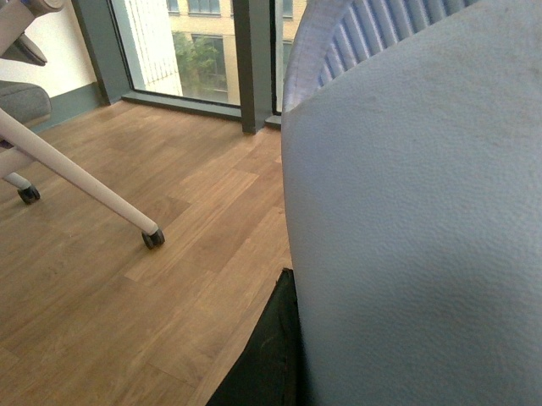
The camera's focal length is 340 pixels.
Which has the lower depth value, point 312,383 or point 186,184?
Answer: point 312,383
What's the depth of point 99,304 in this frame? Use mm.
Answer: 709 millimetres
Please determine how far apart point 124,175 and point 164,156 are. Use mm.
Answer: 163 millimetres
Along the viewing direction, how far away is point 124,175? Use mm.
Answer: 1123 millimetres
Depth comparison between point 351,336 and point 164,156: which is farther?
Answer: point 164,156
What depth does the camera see point 55,241 at? Use mm.
Answer: 875 millimetres
How far apart, point to point, are point 55,241 and point 351,336? Use mm.
Answer: 996 millimetres
